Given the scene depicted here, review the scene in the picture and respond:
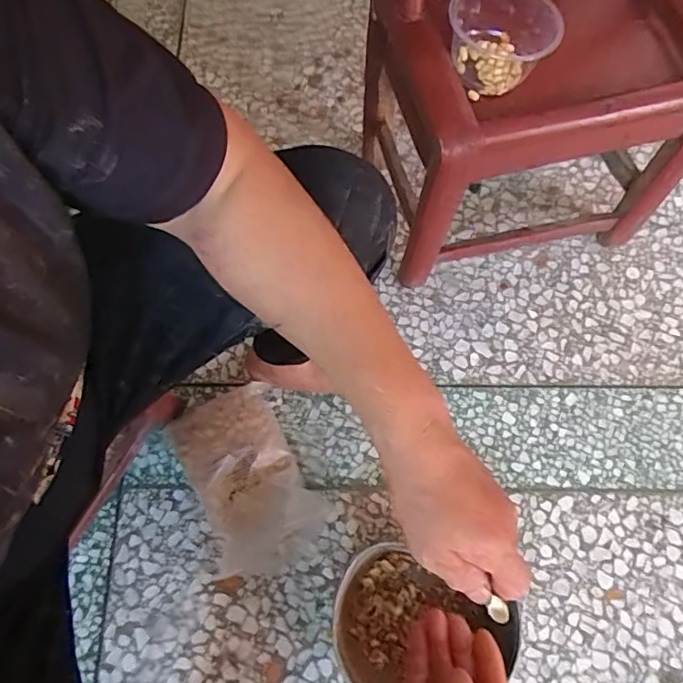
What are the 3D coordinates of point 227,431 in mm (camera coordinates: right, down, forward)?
(-152, 119, 737)

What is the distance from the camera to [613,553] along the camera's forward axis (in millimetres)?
732

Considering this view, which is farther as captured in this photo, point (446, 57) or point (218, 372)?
point (218, 372)

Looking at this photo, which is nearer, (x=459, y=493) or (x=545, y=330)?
(x=459, y=493)

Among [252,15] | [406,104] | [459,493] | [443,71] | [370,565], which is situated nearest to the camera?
[459,493]

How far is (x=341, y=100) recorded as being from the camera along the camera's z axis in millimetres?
998

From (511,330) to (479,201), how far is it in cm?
23.0

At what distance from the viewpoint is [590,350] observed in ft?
2.719

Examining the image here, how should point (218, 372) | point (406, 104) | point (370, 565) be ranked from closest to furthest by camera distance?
point (406, 104)
point (370, 565)
point (218, 372)

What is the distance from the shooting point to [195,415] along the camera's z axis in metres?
0.744

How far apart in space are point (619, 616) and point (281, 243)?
2.213 feet

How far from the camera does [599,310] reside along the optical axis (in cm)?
85.1

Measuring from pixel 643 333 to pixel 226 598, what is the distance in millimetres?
704

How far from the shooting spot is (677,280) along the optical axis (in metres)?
0.867

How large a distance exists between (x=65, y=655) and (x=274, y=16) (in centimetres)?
108.2

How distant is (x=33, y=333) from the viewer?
29.0cm

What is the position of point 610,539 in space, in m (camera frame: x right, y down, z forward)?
(0.358, 0.264, 0.739)

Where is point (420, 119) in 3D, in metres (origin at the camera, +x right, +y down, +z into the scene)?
(0.088, -0.246, 0.615)

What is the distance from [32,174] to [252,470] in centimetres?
52.1

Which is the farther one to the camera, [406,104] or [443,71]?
[406,104]

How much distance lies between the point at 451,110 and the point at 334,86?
0.493 m

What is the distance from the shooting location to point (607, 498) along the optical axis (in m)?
0.756

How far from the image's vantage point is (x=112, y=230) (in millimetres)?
420
